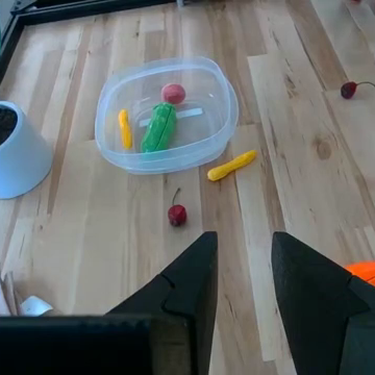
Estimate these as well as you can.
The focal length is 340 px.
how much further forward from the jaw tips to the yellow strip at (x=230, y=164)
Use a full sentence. Along the tool axis, the yellow strip at (x=230, y=164) sits beyond the tool tip by 29 centimeters.
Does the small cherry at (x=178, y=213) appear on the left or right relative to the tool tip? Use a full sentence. Measured against the claw, the small cherry at (x=178, y=213) lies left.
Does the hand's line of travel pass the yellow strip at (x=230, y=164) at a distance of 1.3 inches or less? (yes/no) no
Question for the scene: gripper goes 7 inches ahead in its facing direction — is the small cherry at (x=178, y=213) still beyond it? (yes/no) yes
